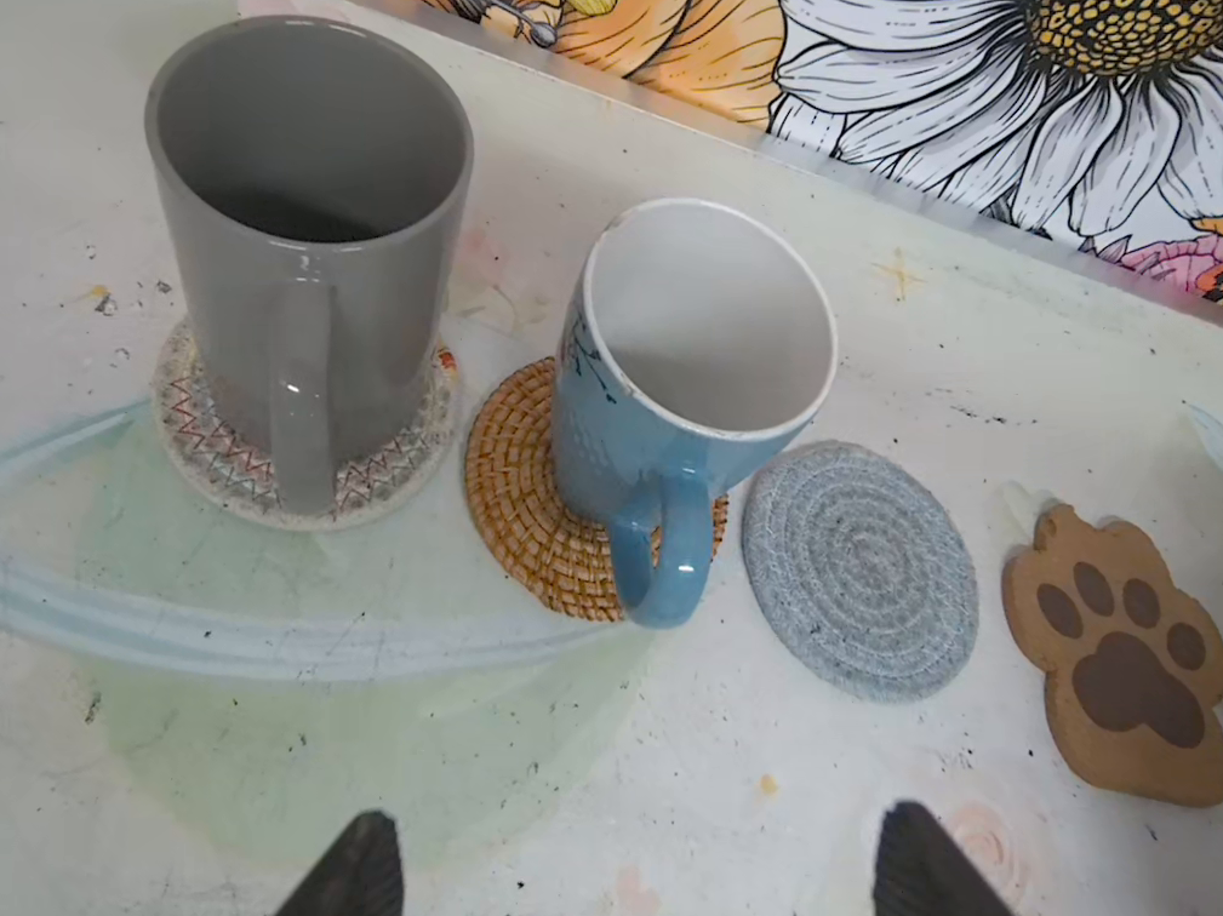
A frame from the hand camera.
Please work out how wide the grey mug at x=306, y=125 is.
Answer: 3.0 in.
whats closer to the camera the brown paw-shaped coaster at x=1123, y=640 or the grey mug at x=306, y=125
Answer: The grey mug.
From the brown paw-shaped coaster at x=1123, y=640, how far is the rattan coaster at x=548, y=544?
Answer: 10.5 in.
